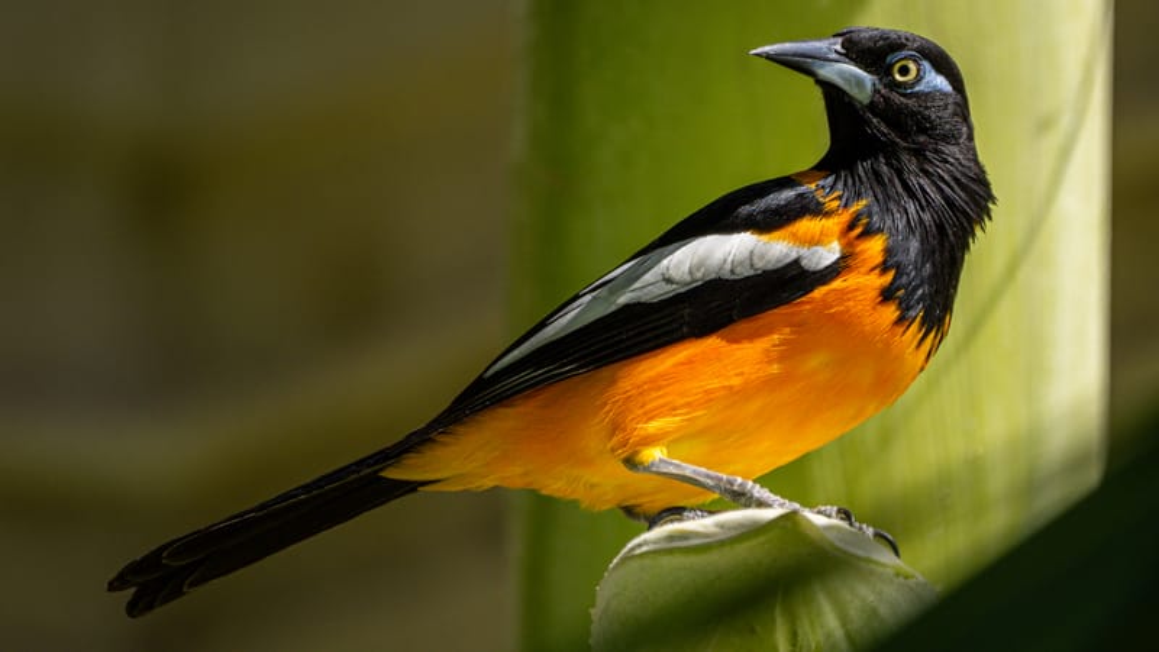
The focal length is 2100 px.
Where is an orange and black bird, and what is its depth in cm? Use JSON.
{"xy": [696, 332], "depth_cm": 44.8}
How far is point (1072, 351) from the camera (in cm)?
44.4
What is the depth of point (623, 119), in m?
0.440
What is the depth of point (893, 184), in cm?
45.8
